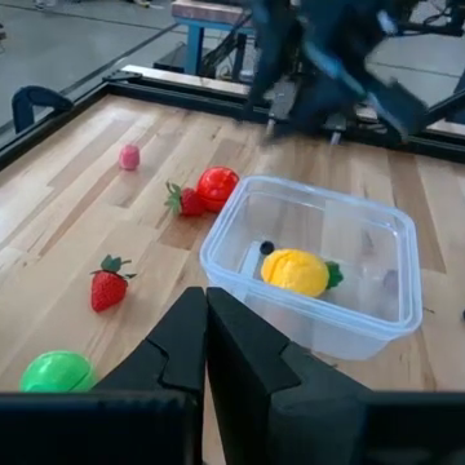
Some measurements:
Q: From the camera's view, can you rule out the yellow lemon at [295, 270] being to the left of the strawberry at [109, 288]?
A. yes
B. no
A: A
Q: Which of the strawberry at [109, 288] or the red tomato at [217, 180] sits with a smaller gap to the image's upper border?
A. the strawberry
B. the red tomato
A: B
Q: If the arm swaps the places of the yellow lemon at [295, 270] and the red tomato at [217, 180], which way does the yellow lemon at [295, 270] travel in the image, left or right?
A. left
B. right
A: A
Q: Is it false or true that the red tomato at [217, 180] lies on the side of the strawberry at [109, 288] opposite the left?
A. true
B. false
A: A
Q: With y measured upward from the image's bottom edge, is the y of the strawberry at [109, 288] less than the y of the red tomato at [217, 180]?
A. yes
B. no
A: A
